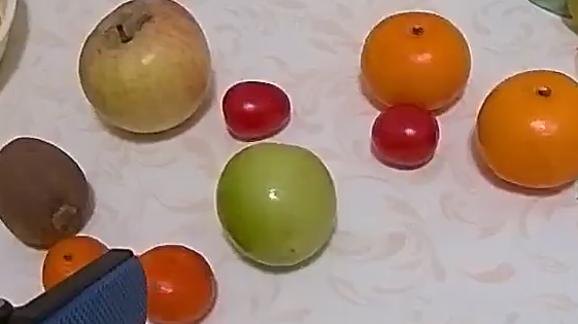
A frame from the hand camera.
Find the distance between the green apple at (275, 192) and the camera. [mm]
Depth: 330 mm.
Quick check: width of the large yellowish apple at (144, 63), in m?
Approximately 0.069 m.
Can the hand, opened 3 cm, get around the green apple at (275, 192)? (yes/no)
no
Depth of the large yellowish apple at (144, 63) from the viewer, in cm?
37.5 cm from the camera.
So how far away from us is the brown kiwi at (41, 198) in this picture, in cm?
34.8 cm or so.
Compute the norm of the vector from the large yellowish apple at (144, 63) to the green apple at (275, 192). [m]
Estimated: 0.103 m.
